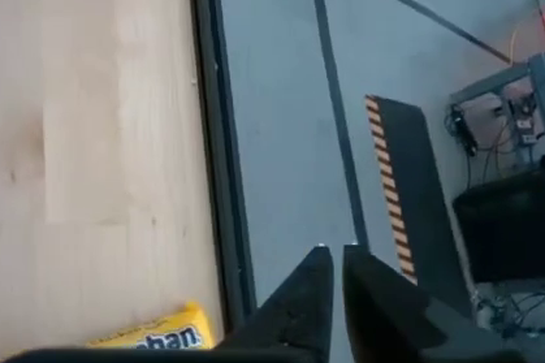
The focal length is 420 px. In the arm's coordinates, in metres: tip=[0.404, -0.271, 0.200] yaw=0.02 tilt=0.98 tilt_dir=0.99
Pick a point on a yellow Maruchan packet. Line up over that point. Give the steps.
Yellow Maruchan packet: at (181, 331)
Spot straight below the gripper: (98, 320)
Error right in the image ~ 0.041 m
Error up in the image ~ -0.005 m
Image right, in the arm's axes = (cos(yaw), sin(yaw)) = (cos(0.02), sin(0.02)) = (1.000, 0.020)
Image up, in the arm's axes = (-sin(yaw), cos(yaw)) = (-0.020, 1.000)
Move = error right * image right + error up * image up = 0.041 * (1.000, 0.020) + (-0.005) * (-0.020, 1.000) = (0.041, -0.004) m
Target = tip + move = (0.404, -0.271) + (0.041, -0.004) = (0.445, -0.275) m
Length of the move = sqrt(0.041**2 + (-0.004)**2) = 0.041 m
Already lined up (within 0.02 m)? 0.041 >= 0.02, so no
